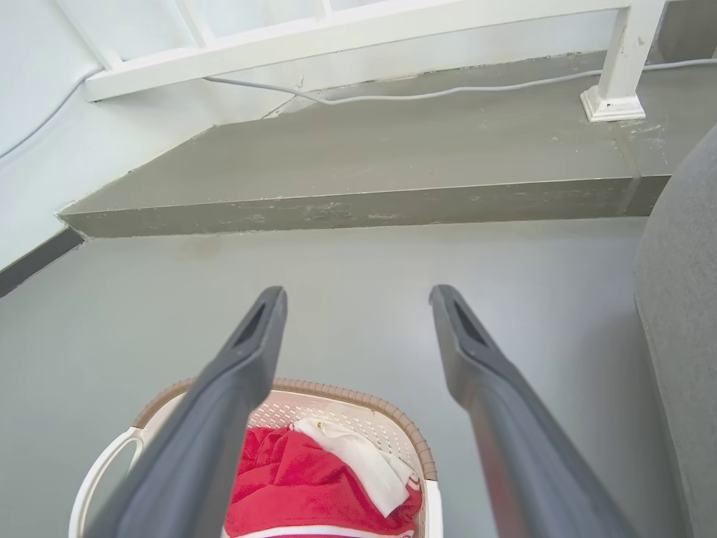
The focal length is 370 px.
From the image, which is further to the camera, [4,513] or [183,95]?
[183,95]

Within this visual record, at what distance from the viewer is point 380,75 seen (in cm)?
75.6

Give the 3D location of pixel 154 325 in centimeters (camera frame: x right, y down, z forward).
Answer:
(-33.0, 9.2, 58.2)

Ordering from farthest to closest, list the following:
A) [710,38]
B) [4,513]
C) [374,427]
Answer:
[710,38] > [4,513] > [374,427]

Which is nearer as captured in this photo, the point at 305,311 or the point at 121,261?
the point at 305,311

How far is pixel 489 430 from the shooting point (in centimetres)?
7.0

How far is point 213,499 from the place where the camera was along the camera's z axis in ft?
0.20

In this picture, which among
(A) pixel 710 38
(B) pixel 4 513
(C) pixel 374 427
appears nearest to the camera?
(C) pixel 374 427

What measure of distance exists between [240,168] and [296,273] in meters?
0.24

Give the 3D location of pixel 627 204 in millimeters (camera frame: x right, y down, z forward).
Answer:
(356, -86, 488)

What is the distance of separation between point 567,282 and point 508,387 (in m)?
0.46

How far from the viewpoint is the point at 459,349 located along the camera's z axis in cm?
8.4

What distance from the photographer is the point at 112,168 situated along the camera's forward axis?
0.72 metres

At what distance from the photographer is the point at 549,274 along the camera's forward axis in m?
0.48

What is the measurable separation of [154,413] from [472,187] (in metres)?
0.46

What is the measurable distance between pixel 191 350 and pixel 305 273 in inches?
8.04

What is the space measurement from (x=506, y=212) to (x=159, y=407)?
0.49 m

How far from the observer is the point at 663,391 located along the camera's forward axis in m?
0.28

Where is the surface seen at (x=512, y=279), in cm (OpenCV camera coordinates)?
(20.2, 1.3, 48.5)

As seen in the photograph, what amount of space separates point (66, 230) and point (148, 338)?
15.06 inches

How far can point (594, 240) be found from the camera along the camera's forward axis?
1.617 feet

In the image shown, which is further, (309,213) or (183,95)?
(183,95)

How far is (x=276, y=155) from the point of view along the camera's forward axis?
0.66m
